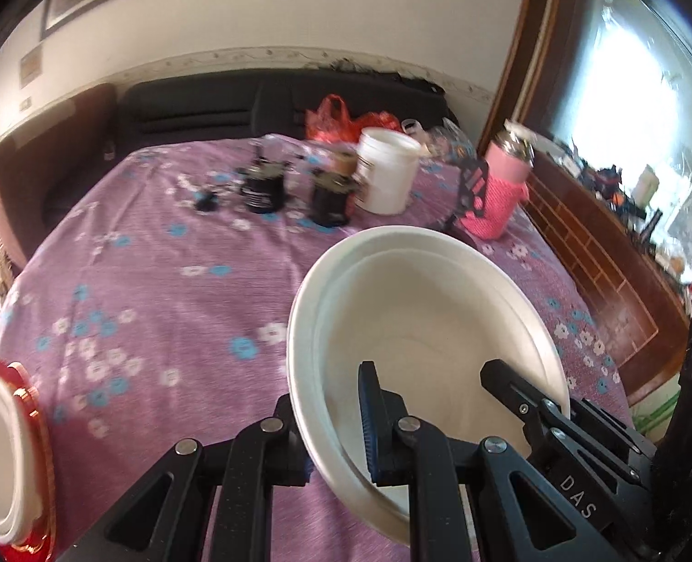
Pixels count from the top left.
**Question:** Compare the red bag at pixel column 336, row 121 with the white bowl at pixel column 432, row 318: which one is closer to the camera?
**Answer:** The white bowl.

**Question:** What is the true 3D distance from the spot at pixel column 546, row 414 to the spot at pixel column 282, row 530? I need it in mm.
**Answer:** 174mm.

**Question:** Which one is closer to the lens, the pink knitted bottle at pixel column 501, row 190 or the purple flowered tablecloth at pixel column 158, row 286, in this image?
**Answer:** The purple flowered tablecloth.

**Question:** Let me know the depth of the spot at pixel column 352, row 114. I need it in mm.
**Answer:** 1163mm.

**Question:** If you stretched a string from the spot at pixel column 308, row 61 straight to the purple flowered tablecloth at pixel column 158, row 286, how long would it be? I need it in mm.
**Answer:** 1509mm.

**Question:** Range to the white tub at pixel column 386, row 171? I need it in mm.
**Answer:** 346mm.

**Question:** How much distance separates the camera from the spot at pixel column 248, row 301? I need it in mm.
**Answer:** 255mm.

